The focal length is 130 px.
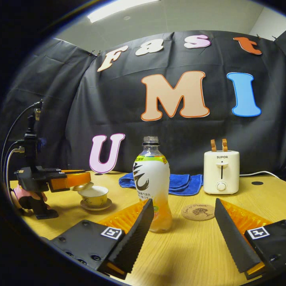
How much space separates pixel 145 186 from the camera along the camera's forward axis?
18.4 centimetres

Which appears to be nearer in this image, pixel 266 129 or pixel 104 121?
pixel 266 129

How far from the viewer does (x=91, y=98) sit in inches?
36.15

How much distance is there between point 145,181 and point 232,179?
290 mm

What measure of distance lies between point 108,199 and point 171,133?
47.1 centimetres

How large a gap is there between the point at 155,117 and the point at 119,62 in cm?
64.9

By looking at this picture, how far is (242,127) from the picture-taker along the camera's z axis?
45.5cm

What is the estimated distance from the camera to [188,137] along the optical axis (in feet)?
1.954

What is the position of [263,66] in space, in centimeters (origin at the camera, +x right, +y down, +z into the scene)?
(62.2, -54.9, 34.3)

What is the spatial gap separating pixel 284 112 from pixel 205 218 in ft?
2.179

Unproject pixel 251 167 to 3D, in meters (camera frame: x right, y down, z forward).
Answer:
(0.518, 0.142, 0.434)

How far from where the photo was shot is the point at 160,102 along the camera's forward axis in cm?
65.5

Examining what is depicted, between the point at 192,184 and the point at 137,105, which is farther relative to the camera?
the point at 137,105

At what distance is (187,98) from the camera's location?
577 mm

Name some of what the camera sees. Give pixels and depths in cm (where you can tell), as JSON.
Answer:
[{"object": "uncapped water bottle", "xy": [153, 186]}, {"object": "lid", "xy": [81, 186]}, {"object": "folded blue towel", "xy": [174, 183], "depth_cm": 46.6}, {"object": "round cork coaster", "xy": [198, 212], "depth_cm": 25.0}, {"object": "white toaster", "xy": [221, 172], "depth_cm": 31.3}, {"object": "uncovered teacup", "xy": [95, 195], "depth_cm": 27.4}]

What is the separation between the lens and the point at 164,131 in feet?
2.152

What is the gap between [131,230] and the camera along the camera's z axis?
0.257ft

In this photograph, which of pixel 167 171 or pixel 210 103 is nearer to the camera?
pixel 167 171
